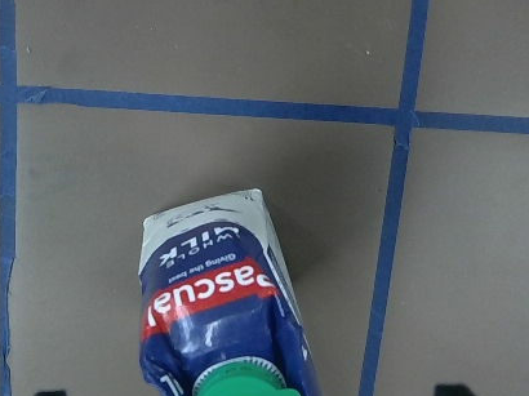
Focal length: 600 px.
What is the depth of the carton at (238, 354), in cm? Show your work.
Physical size ≈ 5.4 cm
Edge pixels: (144, 377), (306, 338)
Apparent size = √((306 - 144)² + (377 - 338)²) = 167 px
Depth = focal length · physical size / apparent size = 600 · 5.4 / 167 = 19.4 cm
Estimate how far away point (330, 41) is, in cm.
35.1
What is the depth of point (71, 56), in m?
0.349
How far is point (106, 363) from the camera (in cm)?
39.3
